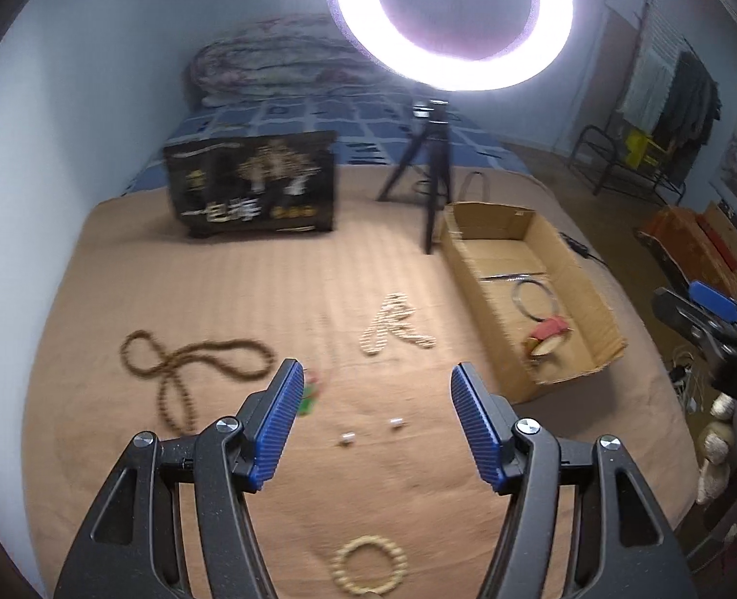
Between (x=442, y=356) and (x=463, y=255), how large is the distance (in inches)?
4.44

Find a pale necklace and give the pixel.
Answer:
[393,331]

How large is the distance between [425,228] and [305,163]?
0.597 ft

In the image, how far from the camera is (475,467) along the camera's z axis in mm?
238

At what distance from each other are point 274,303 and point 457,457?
9.92 inches

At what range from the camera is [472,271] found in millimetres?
307

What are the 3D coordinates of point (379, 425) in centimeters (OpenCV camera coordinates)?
(1.0, 11.6, 26.0)

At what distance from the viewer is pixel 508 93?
1379mm

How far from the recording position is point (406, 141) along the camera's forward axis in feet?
2.21

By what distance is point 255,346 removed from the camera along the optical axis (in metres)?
0.30

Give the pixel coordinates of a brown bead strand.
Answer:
(173, 362)

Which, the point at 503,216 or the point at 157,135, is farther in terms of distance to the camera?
the point at 157,135

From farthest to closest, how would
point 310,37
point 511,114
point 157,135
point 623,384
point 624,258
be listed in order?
point 511,114
point 624,258
point 310,37
point 157,135
point 623,384

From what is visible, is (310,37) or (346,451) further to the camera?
(310,37)

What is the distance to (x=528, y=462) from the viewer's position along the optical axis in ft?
0.20

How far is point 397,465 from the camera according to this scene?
23.7cm

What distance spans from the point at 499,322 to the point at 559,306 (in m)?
0.17

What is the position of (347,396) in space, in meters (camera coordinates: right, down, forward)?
(-0.020, 0.092, 0.275)

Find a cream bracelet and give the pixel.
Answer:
(368,565)

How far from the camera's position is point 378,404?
0.27m

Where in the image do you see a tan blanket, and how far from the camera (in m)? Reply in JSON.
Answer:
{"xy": [226, 294], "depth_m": 0.331}
